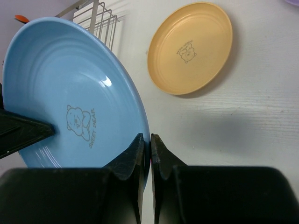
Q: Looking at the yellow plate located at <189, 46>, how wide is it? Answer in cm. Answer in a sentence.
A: In reality, the yellow plate located at <189, 46> is 19.4 cm wide.
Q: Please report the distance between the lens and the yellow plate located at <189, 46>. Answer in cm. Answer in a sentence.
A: The distance from the camera to the yellow plate located at <189, 46> is 40.1 cm.
